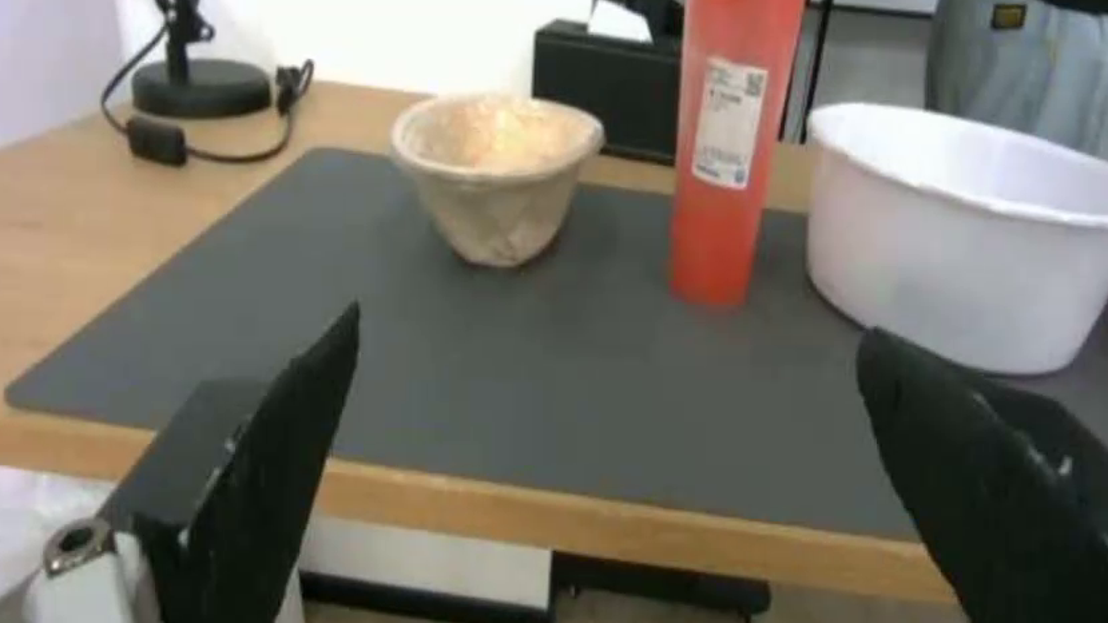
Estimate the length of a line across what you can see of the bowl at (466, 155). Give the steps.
Physical span: about 13.3 cm
Edges: (396, 120), (569, 208)
Span in the image = sqrt((569 - 396)^2 + (208 - 120)^2) = 194 px
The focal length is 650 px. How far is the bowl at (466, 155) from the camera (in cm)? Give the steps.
Distance = focal length * physical span / span in the image = 650 * 13.3 / 194 = 44.6 cm
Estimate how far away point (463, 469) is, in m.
0.302
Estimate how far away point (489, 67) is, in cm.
90.7
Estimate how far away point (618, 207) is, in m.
0.605
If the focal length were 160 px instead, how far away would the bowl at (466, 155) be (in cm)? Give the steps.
Distance = focal length * physical span / span in the image = 160 * 13.3 / 194 = 11.0 cm
